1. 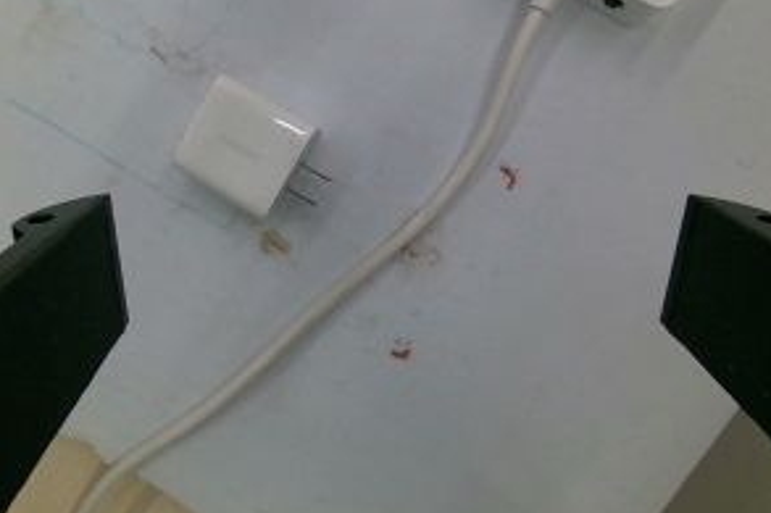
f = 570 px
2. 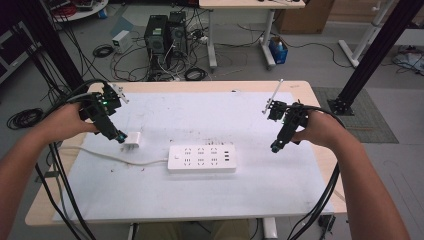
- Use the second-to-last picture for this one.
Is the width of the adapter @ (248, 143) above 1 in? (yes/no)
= yes
